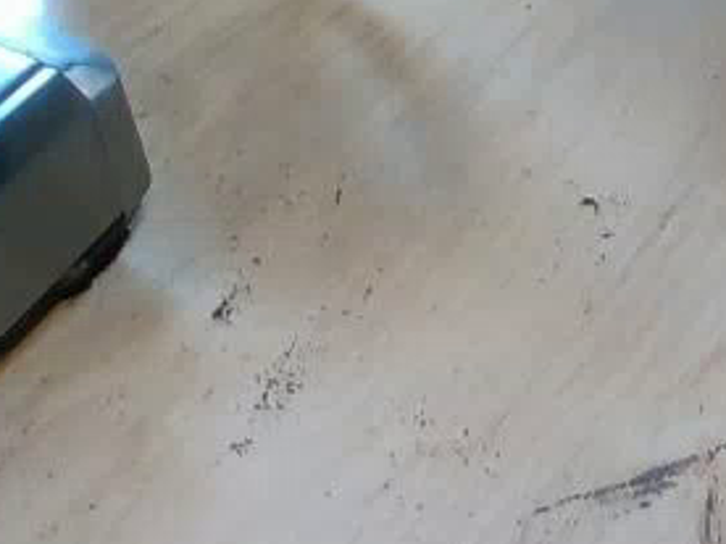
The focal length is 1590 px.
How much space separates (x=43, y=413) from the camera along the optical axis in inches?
15.59

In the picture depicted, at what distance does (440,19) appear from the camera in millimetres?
542

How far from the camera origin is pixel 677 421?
0.415 metres

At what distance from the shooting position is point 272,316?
0.429m

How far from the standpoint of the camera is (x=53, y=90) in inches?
15.79

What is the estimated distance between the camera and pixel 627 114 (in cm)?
51.3

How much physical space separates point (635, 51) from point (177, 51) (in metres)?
0.153

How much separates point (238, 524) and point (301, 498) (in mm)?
17

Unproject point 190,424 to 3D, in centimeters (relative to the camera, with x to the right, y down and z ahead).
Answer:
(-4.3, 3.8, 39.8)

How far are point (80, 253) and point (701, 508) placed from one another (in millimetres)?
172

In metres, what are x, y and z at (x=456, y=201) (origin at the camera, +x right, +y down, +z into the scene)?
(0.028, -0.021, 0.473)

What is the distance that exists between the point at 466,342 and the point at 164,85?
0.138m

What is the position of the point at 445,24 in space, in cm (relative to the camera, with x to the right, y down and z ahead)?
(2.8, -8.3, 53.9)

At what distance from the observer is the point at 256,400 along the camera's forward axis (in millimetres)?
406

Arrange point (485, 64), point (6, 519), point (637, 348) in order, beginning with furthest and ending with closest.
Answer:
point (485, 64) > point (637, 348) > point (6, 519)

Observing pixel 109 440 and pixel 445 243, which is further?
pixel 445 243

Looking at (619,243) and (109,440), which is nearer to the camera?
(109,440)

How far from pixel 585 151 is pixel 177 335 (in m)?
0.151

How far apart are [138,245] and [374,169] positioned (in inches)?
3.08

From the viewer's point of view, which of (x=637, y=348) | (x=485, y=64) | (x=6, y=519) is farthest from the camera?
(x=485, y=64)

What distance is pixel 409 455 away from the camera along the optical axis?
39.7 centimetres

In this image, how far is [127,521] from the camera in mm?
374

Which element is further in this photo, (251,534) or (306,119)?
(306,119)
